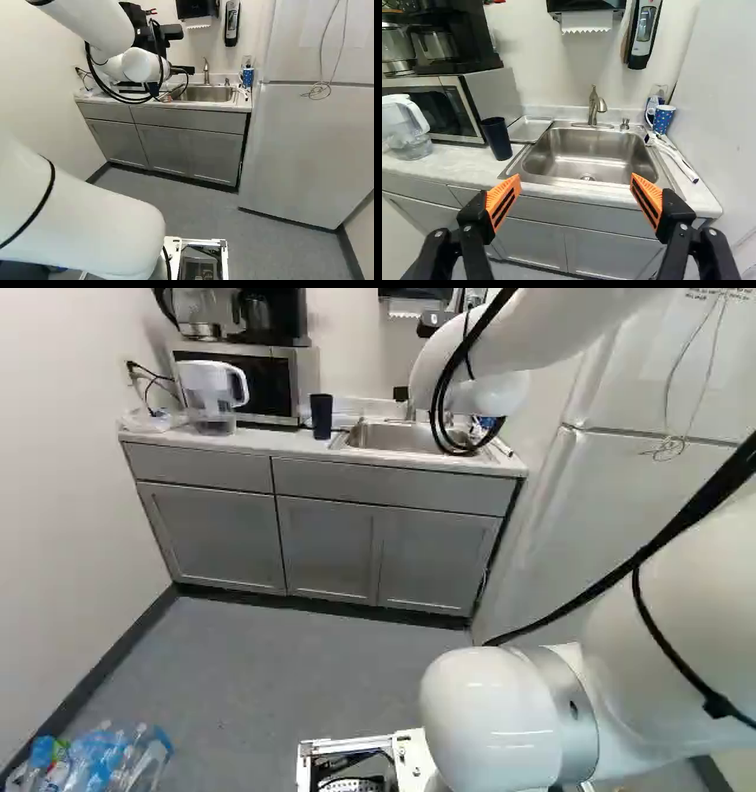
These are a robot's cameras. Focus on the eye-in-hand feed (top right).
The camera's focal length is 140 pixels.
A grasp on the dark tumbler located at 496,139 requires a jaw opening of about eight centimetres.
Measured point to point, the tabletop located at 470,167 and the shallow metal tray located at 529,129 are thirty-four centimetres apart.
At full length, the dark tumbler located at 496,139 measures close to seventeen centimetres.
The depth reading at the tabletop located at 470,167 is fifty-four centimetres.
